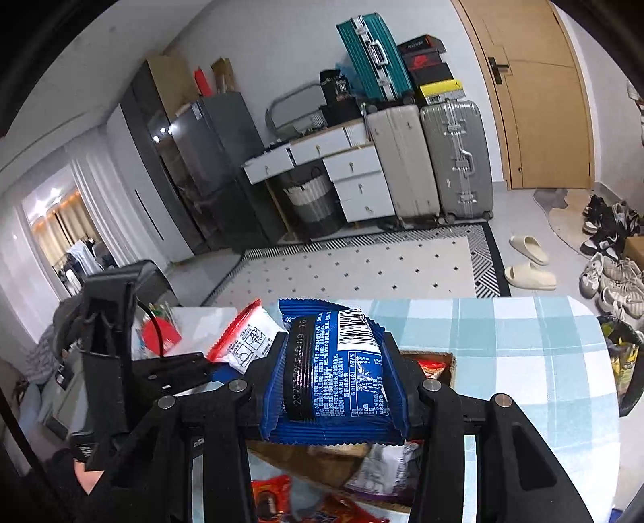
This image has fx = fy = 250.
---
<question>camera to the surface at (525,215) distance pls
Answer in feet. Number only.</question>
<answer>4.2</answer>
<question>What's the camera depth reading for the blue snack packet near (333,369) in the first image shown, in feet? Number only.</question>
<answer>0.3</answer>
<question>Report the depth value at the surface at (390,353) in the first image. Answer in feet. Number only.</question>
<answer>0.3</answer>
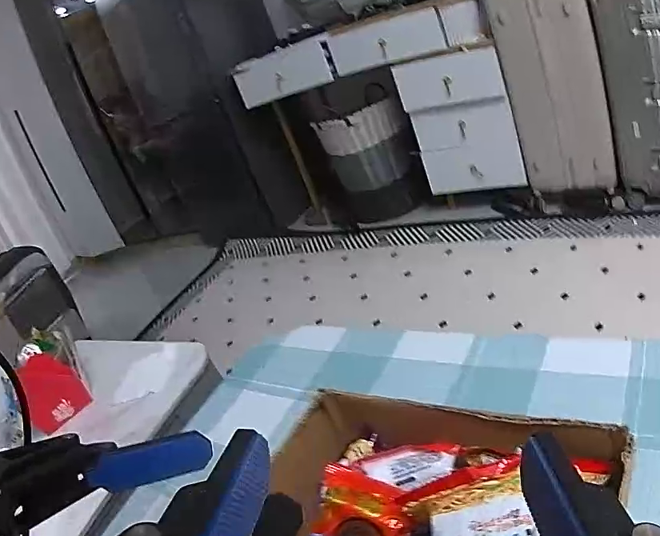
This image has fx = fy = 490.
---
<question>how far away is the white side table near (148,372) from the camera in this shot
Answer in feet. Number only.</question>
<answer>2.9</answer>
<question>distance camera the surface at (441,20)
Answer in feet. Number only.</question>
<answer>4.7</answer>
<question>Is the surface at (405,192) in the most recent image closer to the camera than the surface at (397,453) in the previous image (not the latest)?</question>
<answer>No.</answer>
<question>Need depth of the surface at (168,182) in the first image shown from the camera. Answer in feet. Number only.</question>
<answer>7.4</answer>
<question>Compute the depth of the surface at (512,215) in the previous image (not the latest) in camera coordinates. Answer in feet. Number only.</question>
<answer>4.4</answer>
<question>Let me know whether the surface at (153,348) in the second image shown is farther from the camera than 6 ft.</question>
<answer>No.</answer>
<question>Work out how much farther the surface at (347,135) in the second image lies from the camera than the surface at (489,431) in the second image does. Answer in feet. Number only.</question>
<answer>5.2</answer>
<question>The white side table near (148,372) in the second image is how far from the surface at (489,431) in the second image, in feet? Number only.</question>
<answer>2.5</answer>
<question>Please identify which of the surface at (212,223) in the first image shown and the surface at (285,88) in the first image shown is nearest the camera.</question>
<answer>surface at (285,88) in the first image shown</answer>
